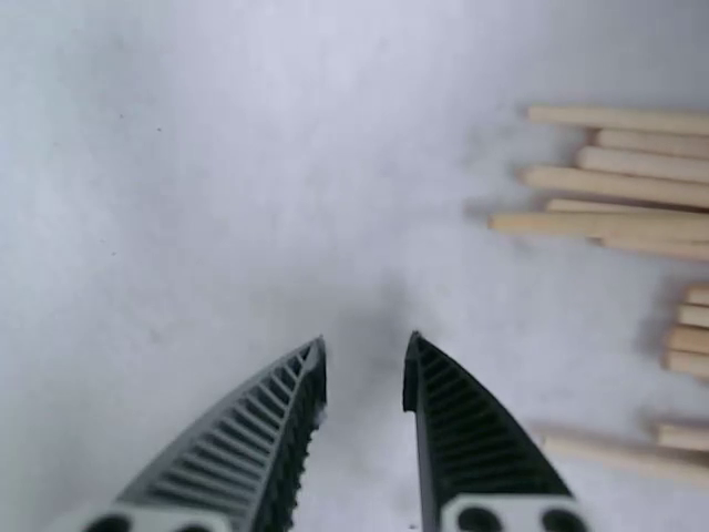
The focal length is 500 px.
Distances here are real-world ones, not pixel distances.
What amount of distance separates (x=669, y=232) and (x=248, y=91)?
0.131m

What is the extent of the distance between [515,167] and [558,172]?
13mm

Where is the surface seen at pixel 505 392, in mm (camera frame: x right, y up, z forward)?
(45, -37, 149)

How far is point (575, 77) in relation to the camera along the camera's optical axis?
0.143 m

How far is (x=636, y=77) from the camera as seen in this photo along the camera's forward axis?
0.139 meters

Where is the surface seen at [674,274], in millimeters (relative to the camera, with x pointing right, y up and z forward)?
(87, -2, 138)

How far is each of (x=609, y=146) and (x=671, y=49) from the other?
33 millimetres

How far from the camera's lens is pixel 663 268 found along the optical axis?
139 mm

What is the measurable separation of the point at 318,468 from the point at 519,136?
0.395 ft

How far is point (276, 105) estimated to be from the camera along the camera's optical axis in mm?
164

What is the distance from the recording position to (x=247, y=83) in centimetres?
16.6

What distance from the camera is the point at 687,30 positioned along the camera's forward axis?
0.137 m

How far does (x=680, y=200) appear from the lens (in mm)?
130

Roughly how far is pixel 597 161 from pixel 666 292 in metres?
0.041

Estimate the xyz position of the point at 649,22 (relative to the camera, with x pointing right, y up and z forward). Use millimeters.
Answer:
(82, 68, 139)

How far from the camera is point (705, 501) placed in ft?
0.452

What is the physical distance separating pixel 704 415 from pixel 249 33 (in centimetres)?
17.8

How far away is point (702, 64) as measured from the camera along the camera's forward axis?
0.438 feet
